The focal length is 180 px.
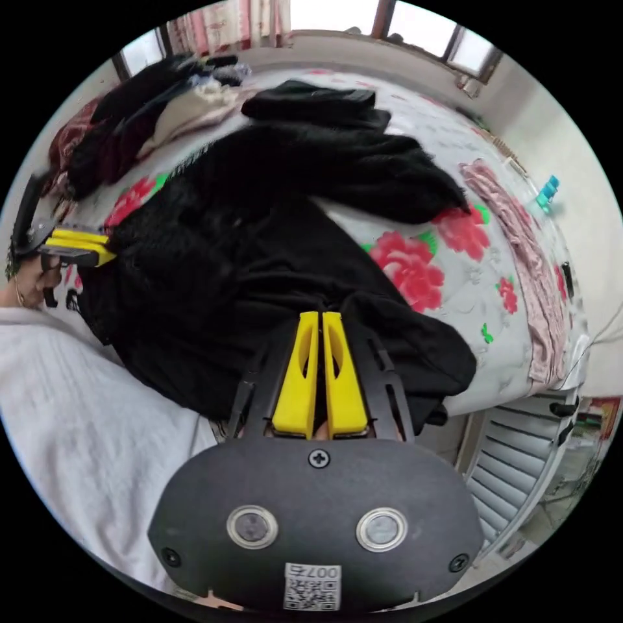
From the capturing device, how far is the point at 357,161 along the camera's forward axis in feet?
0.668

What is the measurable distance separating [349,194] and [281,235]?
0.129 m

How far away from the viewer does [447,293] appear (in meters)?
0.243

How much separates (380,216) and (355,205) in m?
0.046

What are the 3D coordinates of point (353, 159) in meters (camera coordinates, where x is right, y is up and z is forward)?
(0.062, 0.232, 0.202)

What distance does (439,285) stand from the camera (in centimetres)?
24.5

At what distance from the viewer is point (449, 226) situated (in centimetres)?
26.8

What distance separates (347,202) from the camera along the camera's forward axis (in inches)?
10.14

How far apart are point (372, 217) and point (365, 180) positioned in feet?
0.206

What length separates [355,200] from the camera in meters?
0.250

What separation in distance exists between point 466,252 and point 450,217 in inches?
3.28

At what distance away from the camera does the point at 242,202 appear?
0.253 m

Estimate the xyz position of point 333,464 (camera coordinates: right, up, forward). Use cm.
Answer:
(0.6, -4.2, 4.2)

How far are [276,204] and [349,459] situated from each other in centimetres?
31.0

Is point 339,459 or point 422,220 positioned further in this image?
point 422,220

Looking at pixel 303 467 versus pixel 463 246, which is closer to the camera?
pixel 303 467

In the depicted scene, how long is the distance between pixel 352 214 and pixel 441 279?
0.180 m

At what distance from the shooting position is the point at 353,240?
243mm

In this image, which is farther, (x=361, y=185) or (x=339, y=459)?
(x=361, y=185)

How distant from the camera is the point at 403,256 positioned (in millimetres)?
251

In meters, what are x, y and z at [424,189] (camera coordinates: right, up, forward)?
(0.183, 0.206, 0.216)
